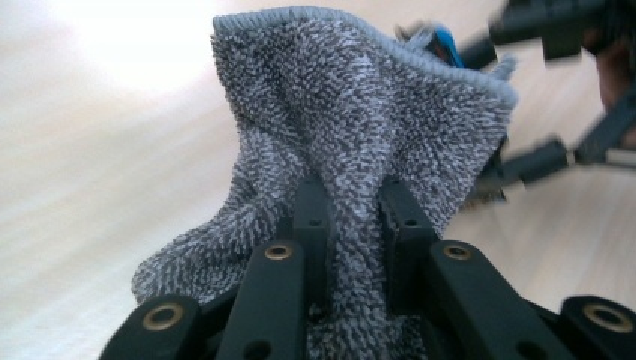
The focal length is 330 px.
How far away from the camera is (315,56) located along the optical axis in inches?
3.74

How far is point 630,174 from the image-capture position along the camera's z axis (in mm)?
316

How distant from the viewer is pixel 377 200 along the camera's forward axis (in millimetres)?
91

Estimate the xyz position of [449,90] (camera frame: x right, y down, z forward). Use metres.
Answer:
(0.041, -0.028, 0.101)

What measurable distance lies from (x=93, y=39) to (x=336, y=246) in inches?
10.37

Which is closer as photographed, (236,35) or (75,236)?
(236,35)

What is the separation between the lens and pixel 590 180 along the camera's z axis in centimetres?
29.7

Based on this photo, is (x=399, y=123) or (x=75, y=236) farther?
(x=75, y=236)

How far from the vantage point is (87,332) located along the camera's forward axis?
6.16 inches

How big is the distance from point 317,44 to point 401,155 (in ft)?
0.139

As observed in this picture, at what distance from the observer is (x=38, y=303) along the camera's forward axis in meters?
0.157

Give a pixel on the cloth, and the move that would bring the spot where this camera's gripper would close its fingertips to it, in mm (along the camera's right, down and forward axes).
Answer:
(353, 135), offset (1, -20, -19)

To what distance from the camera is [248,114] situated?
0.356 ft

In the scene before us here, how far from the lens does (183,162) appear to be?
0.211m

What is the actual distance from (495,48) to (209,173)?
191mm

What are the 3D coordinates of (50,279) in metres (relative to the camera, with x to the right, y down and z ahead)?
(-0.135, 0.050, 0.163)

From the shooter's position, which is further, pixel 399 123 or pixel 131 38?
pixel 131 38

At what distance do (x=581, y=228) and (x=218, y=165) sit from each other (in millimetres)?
291
